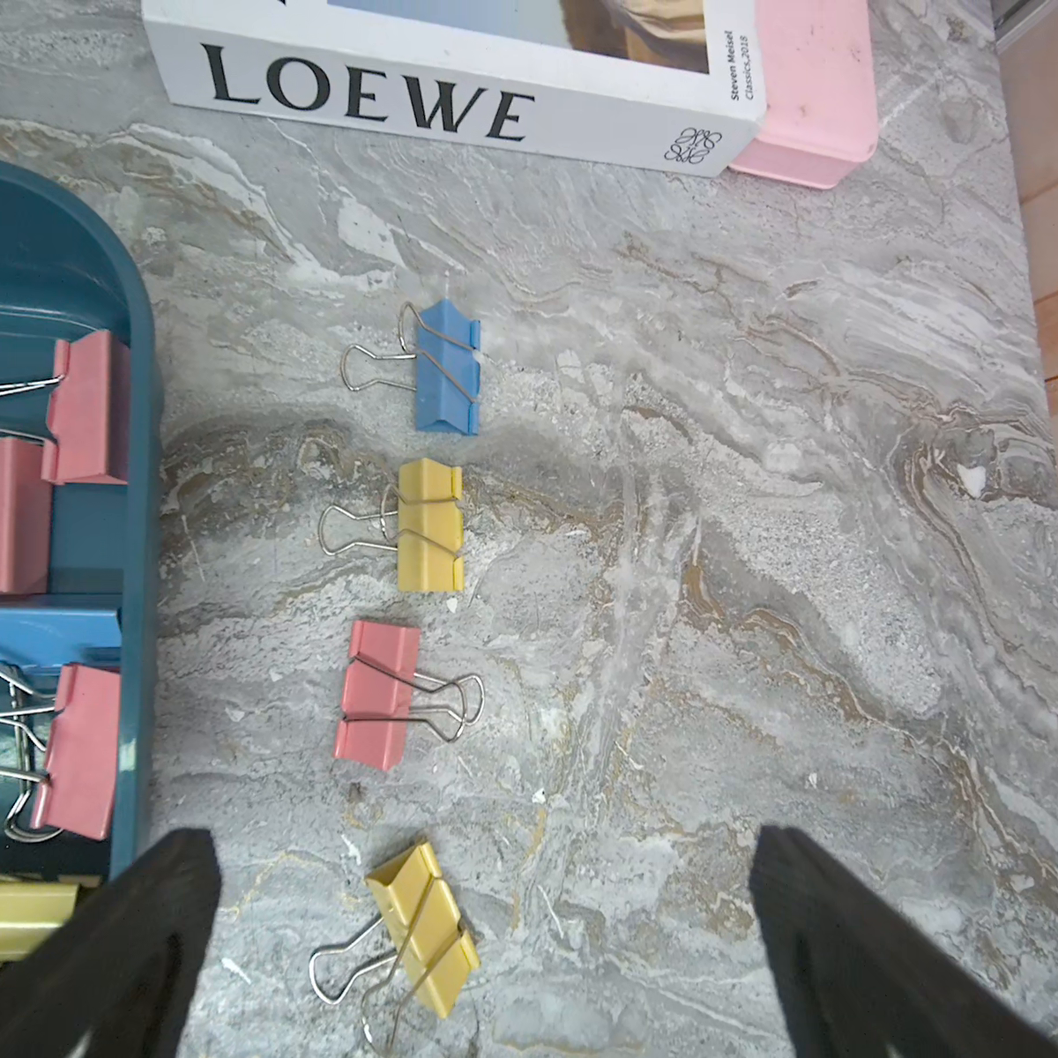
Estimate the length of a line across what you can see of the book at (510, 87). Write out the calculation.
Physical span ≈ 27.3 cm
Opposite edges: (166, 87), (763, 87)
Span in the image = 763 - 166 = 597 px
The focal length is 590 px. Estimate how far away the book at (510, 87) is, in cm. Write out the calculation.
Depth = focal length · physical span / span in the image = 590 · 27.3 / 597 = 27.0 cm
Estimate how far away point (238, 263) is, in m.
0.26
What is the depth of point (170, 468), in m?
0.24
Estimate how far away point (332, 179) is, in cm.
27.1
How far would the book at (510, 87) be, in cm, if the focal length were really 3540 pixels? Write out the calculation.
Depth = focal length · physical span / span in the image = 3540 · 27.3 / 597 = 161.9 cm
